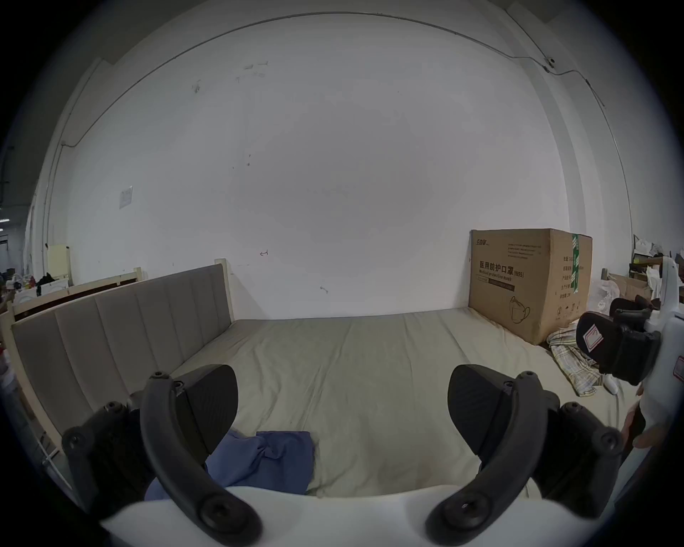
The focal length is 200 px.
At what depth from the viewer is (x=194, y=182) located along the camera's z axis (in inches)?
39.59

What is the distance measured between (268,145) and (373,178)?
0.656 metres

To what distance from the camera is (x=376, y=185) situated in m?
1.044

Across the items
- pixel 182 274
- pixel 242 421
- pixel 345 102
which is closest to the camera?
pixel 242 421

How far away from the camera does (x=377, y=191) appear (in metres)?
1.051

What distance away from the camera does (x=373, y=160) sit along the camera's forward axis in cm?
101.7

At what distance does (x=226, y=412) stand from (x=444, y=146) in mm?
1425

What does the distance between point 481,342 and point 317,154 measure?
1.248 meters

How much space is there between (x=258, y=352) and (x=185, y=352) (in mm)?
327

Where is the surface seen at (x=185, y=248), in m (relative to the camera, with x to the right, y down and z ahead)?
(-1.038, -0.172, 1.072)

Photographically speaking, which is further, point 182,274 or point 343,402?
point 182,274

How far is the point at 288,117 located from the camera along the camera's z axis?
3.143 ft

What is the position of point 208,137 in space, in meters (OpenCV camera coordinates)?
(-0.896, -0.916, 0.954)

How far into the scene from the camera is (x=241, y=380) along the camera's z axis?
559 mm

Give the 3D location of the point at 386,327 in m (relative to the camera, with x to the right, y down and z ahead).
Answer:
(0.221, 0.262, 0.973)

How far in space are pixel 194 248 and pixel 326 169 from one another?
3.155 feet

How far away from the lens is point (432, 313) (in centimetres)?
111.1

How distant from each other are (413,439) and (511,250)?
93.2 centimetres

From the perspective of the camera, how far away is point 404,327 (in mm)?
955

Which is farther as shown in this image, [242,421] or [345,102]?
[345,102]

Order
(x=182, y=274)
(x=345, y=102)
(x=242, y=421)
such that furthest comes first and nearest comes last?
(x=345, y=102), (x=182, y=274), (x=242, y=421)

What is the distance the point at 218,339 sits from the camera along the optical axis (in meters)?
0.853

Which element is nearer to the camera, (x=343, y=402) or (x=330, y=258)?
(x=343, y=402)
